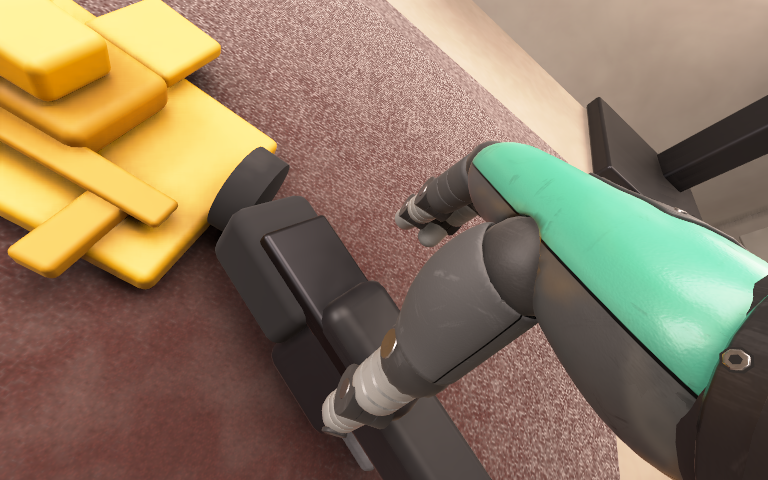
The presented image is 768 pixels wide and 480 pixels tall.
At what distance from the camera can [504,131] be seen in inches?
28.54

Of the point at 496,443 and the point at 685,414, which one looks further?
the point at 496,443

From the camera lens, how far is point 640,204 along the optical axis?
80 millimetres

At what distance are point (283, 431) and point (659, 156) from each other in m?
1.45

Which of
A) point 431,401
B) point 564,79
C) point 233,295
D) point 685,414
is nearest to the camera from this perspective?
point 685,414

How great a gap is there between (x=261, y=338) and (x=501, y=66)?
37.17 inches

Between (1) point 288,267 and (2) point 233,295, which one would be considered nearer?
(1) point 288,267

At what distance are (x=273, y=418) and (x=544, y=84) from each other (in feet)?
3.79

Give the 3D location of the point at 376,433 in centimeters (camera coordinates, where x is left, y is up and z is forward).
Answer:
(0.5, -13.1, 21.9)

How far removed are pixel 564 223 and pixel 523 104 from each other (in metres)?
0.92

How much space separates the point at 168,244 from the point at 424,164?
37.9 cm

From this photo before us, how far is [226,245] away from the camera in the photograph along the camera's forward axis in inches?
9.63

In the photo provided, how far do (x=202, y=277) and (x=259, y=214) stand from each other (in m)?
0.11

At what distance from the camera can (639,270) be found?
0.213 ft

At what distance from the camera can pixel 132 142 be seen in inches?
11.24

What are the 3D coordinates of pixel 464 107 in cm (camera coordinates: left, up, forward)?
(-16.8, 27.7, 67.8)

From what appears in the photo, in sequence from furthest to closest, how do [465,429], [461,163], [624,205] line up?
[465,429] > [461,163] > [624,205]

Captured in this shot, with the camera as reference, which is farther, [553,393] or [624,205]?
[553,393]

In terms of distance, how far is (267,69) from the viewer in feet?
1.45

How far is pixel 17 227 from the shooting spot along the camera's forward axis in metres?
0.24

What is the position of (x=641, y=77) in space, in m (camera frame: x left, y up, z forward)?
(-1.295, 0.817, 1.631)

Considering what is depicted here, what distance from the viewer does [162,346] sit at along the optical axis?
0.848 feet

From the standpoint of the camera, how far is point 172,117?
314 millimetres
